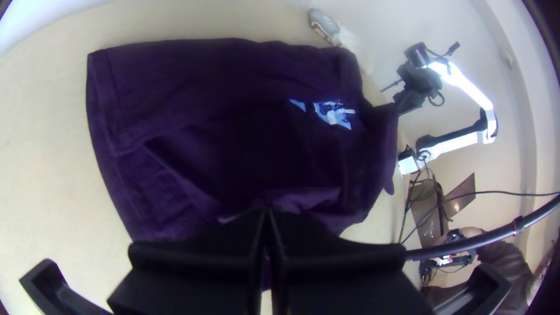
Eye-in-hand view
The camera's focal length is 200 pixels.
Looking at the surface at x=228, y=24 and the surface at x=125, y=36, the camera sits closer to the surface at x=125, y=36.
The estimated depth of the surface at x=144, y=69 from the camera is 173 mm.
The surface at x=237, y=41 appears at a camera distance of 258 mm.
The estimated depth of the surface at x=317, y=133 from the camera is 316 mm.
The distance from the surface at x=144, y=69 to the surface at x=228, y=24 is 222 mm.
Of the surface at x=251, y=93 and the surface at x=318, y=63, the camera is farther from the surface at x=318, y=63.
The distance of the surface at x=237, y=41 from the surface at x=318, y=63 is about 177 mm.
